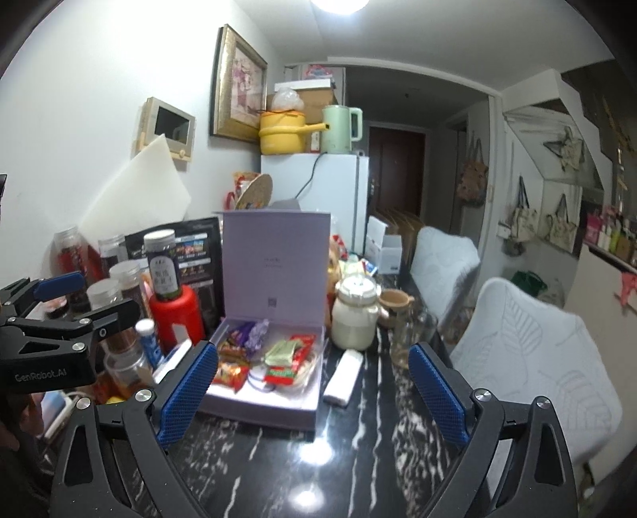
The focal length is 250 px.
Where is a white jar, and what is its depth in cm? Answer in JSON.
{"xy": [354, 313], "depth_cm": 46.7}
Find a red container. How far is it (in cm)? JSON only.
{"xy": [182, 310], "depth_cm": 39.1}
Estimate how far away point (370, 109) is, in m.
2.666
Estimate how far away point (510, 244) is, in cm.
152.7
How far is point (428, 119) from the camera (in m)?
2.579
